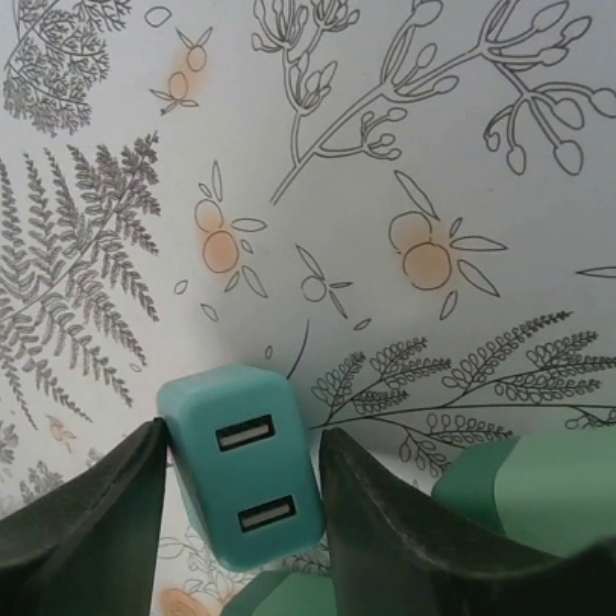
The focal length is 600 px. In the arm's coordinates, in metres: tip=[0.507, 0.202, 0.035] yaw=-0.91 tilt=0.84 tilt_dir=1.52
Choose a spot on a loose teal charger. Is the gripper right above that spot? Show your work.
Loose teal charger: at (235, 455)
Spot straight below the gripper: (243, 438)
Error right in the picture ≈ 0.009 m
Error up in the picture ≈ 0.003 m
Picture right, in the arm's axes = (cos(yaw), sin(yaw)) = (cos(-0.91), sin(-0.91)) = (0.614, -0.790)
Picture up, in the arm's axes = (-sin(yaw), cos(yaw)) = (0.790, 0.614)
Move = error right · picture right + error up · picture up = 0.009 · (0.614, -0.790) + 0.003 · (0.790, 0.614) = (0.008, -0.005) m
Target = tip + move = (0.507, 0.202) + (0.008, -0.005) = (0.515, 0.197) m
Distance to move = √(0.008² + (-0.005)²) = 0.009 m
Lined up (within 0.02 m)? 0.009 < 0.02, so yes
